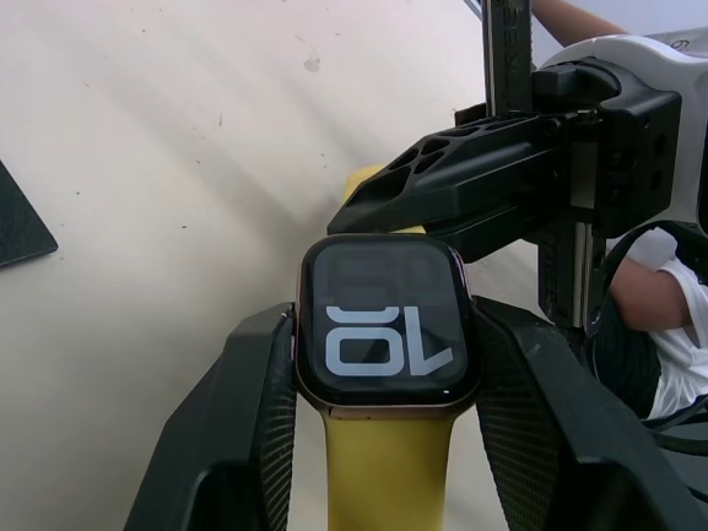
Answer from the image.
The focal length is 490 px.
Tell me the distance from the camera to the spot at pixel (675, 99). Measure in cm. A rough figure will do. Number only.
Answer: 13
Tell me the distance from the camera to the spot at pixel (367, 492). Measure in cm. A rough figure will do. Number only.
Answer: 9
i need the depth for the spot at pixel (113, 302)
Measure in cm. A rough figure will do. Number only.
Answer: 14
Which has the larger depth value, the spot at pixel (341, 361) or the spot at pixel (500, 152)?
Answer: spot at pixel (500, 152)
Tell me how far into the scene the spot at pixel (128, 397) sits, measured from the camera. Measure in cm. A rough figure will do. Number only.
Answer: 13
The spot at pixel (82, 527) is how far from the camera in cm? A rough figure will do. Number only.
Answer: 11
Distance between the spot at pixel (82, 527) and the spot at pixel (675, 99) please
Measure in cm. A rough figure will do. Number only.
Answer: 18
